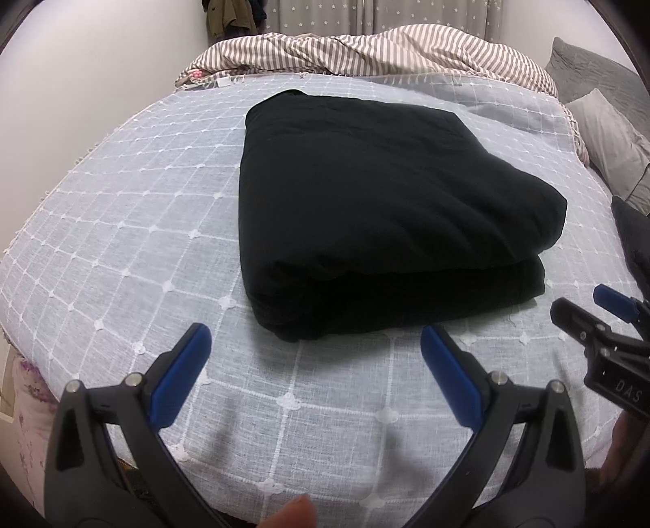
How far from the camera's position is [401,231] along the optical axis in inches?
5.57

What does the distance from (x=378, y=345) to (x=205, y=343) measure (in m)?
0.123

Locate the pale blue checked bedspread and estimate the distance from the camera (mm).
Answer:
[121, 227], 254 mm

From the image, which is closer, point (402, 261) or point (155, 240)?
point (402, 261)

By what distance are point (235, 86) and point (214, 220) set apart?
650 mm

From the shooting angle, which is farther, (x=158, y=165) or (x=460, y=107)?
(x=460, y=107)

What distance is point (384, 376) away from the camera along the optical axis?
0.159m

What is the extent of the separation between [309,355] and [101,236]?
1.014 feet

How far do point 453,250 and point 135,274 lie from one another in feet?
0.933

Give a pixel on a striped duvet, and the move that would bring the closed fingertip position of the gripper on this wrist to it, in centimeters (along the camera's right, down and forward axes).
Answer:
(365,53), offset (17.1, -71.7, 48.3)

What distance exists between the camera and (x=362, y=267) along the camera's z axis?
0.459ft

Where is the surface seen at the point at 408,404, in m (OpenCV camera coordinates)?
(0.066, 0.103, 0.145)

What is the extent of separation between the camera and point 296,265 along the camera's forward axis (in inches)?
5.22

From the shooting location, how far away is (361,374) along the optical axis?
16.1 cm

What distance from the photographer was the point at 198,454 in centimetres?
11.9

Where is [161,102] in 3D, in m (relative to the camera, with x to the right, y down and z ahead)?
(-0.524, -0.534, 0.614)

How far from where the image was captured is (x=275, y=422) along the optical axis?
14.0 centimetres

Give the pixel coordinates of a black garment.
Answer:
(377, 202)

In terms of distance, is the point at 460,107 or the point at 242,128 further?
the point at 460,107

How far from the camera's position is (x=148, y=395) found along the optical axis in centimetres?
5.8
